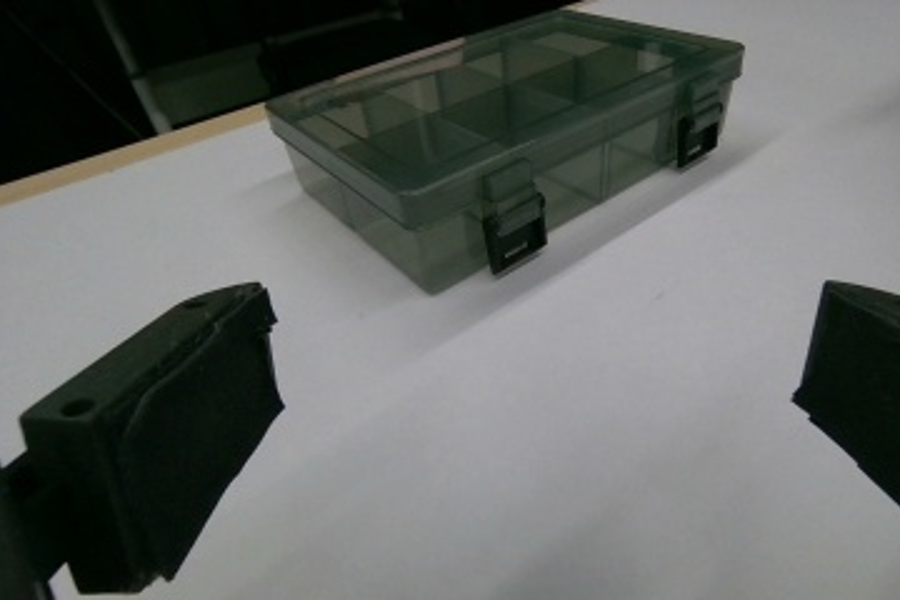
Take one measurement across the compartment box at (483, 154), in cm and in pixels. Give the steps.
Real size ≈ 20.9 cm
Endpoints: (325, 204), (735, 76)
Apparent size = sqrt((735 - 325)^2 + (204 - 76)^2) = 430 px
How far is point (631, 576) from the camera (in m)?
0.129
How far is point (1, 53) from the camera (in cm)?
121.0
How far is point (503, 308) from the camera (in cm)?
20.5
